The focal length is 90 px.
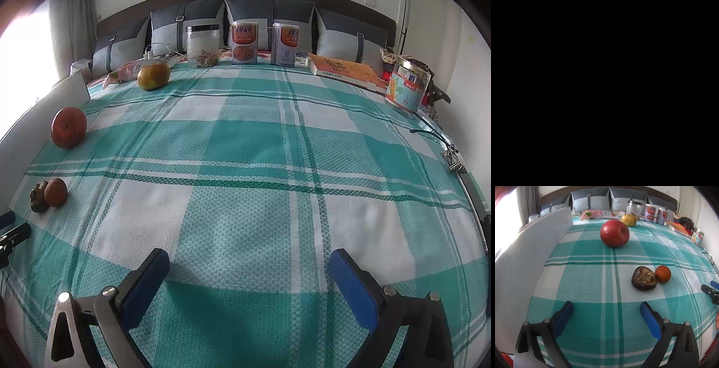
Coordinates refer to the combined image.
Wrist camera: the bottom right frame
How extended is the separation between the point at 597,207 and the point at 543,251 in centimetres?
116.8

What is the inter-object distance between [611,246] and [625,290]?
0.11 metres

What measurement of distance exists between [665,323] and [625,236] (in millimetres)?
179

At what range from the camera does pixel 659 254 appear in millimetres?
184

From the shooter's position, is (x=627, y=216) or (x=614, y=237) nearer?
(x=614, y=237)

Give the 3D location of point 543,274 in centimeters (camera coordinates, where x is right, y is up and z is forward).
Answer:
(-13.3, 0.8, 14.8)

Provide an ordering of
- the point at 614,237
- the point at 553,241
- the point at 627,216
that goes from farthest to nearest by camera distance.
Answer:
the point at 627,216 > the point at 553,241 > the point at 614,237

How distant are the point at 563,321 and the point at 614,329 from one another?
62 millimetres

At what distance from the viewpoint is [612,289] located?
0.425 feet

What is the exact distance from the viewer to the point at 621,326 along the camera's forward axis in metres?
0.10

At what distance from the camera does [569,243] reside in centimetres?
21.6

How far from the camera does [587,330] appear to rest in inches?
3.67

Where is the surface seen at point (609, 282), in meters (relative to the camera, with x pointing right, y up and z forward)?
(0.006, -0.007, 0.137)

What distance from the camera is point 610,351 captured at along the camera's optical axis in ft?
0.25

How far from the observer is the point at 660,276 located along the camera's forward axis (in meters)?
0.12

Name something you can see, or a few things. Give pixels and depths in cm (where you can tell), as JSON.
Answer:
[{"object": "dark brown wrinkled fruit", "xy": [644, 278], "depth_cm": 11.6}, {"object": "red apple", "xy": [614, 233], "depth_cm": 15.9}, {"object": "white box wall", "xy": [530, 253]}, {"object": "small orange fruit", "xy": [662, 274], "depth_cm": 12.1}, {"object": "yellow-green fruit", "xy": [628, 220], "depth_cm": 27.6}]

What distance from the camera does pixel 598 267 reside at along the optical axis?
0.16m
